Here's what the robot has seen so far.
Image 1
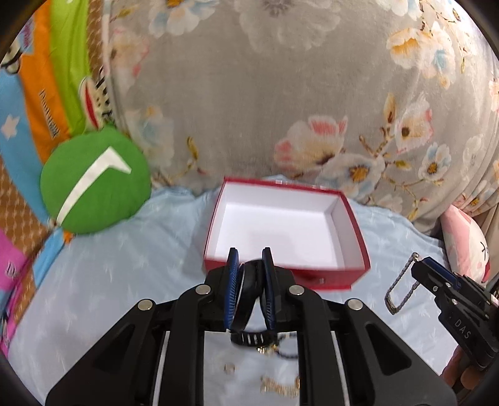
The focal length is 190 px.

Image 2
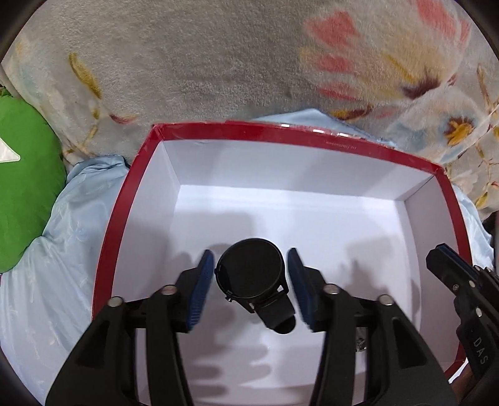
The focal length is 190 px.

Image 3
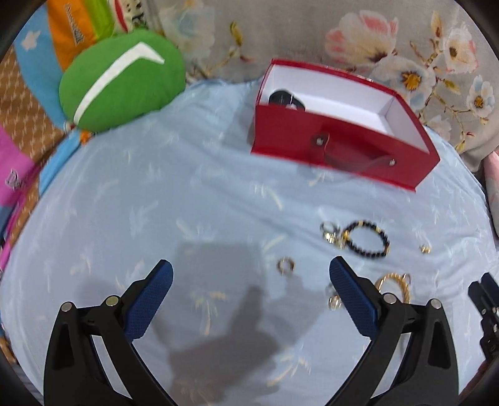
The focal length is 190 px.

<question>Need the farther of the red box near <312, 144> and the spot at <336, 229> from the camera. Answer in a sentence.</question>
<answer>When the red box near <312, 144> and the spot at <336, 229> are compared by camera distance, the farther is the red box near <312, 144>.</answer>
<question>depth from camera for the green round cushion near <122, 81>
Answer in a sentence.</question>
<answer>The distance from the camera to the green round cushion near <122, 81> is 0.311 m.</answer>
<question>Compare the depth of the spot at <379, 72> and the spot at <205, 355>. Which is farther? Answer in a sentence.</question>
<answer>Depth comparison of the spot at <379, 72> and the spot at <205, 355>: the farther is the spot at <379, 72>.</answer>
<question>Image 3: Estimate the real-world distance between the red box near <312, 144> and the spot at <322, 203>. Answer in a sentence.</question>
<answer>The vector from the red box near <312, 144> to the spot at <322, 203> has a length of 0.086 m.</answer>
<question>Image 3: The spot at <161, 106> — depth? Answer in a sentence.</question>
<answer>Relative to the camera, the spot at <161, 106> sits at a depth of 0.421 m.</answer>
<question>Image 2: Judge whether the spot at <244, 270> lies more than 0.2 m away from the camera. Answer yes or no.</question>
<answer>No.</answer>
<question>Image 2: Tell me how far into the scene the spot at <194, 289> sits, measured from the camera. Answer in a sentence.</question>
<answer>The spot at <194, 289> lies at roughly 0.080 m from the camera.</answer>
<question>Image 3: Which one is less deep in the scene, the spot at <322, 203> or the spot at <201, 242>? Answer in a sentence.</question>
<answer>The nearer to the camera, of the spot at <322, 203> and the spot at <201, 242>, is the spot at <201, 242>.</answer>
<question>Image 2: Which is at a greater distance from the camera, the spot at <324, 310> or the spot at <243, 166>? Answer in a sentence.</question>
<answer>In terms of distance to the camera, between the spot at <324, 310> and the spot at <243, 166> the larger belongs to the spot at <243, 166>.</answer>
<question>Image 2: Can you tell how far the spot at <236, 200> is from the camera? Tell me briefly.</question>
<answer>The depth of the spot at <236, 200> is 0.205 m.</answer>
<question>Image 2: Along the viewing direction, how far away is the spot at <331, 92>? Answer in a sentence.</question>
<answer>The distance between the lens and the spot at <331, 92> is 0.154 m.</answer>
